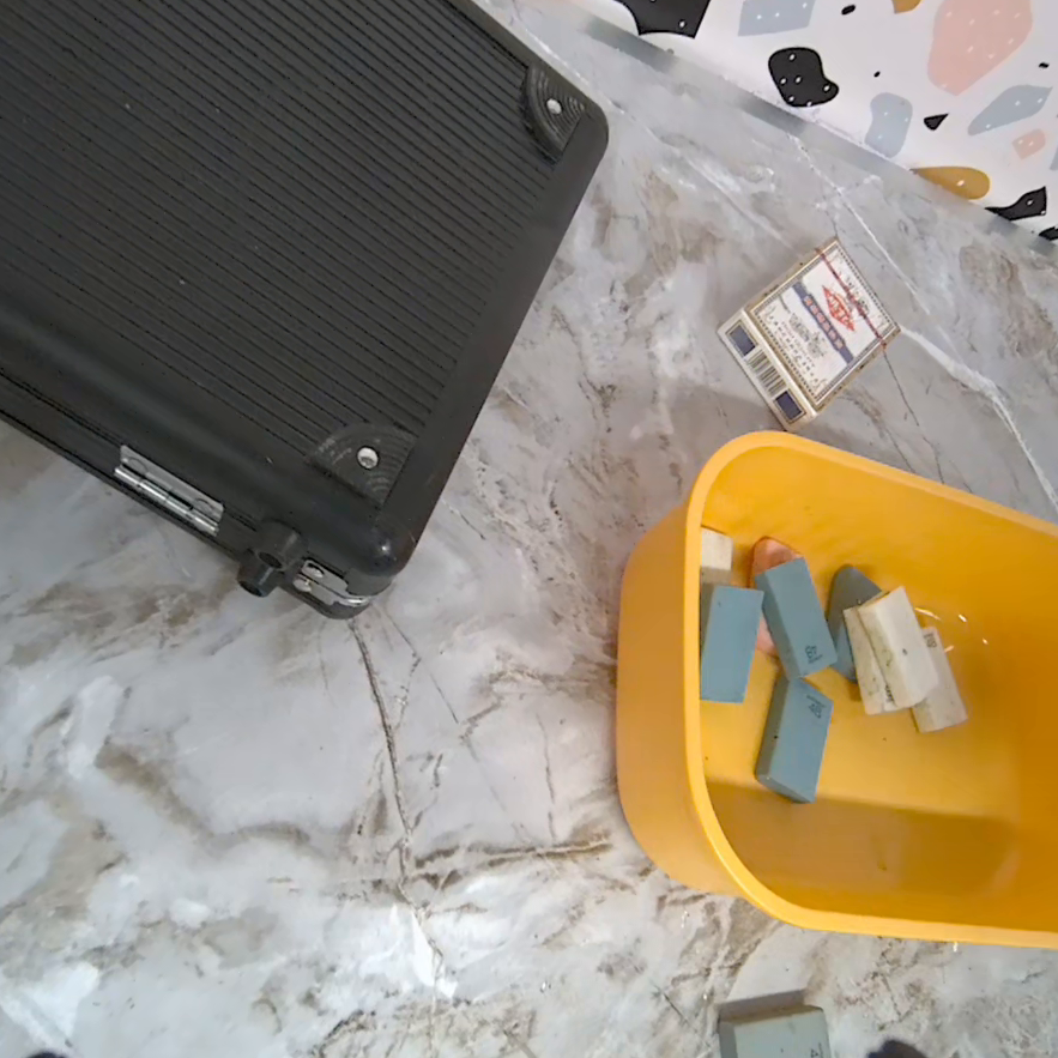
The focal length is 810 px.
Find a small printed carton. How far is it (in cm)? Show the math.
Pixel: (808, 331)
Edge pixels: (775, 284), (847, 383)
Span in the image = √((847 − 775)² + (383 − 284)²) = 122 px
Real span ≈ 5.6 cm
Depth = focal length × real span ÷ span in the image = 810 × 5.6 ÷ 122 = 37.2 cm
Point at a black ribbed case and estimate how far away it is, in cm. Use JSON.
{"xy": [19, 194], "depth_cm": 21.7}
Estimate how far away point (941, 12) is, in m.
0.428
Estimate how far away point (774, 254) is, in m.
0.417
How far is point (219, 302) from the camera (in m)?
0.230
